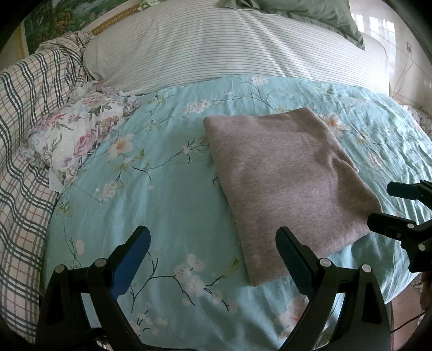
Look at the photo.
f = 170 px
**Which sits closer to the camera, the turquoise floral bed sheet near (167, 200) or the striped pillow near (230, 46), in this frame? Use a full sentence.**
Weighing the turquoise floral bed sheet near (167, 200) against the striped pillow near (230, 46) for camera distance, the nearer is the turquoise floral bed sheet.

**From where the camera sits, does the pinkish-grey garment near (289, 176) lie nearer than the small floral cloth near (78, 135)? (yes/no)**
Yes

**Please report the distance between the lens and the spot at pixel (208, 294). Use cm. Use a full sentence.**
From the viewpoint of this photo, the spot at pixel (208, 294) is 16.6cm away.

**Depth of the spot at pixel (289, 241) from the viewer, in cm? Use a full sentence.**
The distance from the camera to the spot at pixel (289, 241) is 9.2cm.

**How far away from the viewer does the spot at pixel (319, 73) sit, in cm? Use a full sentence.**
The camera sees the spot at pixel (319, 73) at a depth of 45.0cm.

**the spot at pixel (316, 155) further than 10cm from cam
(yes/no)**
Yes

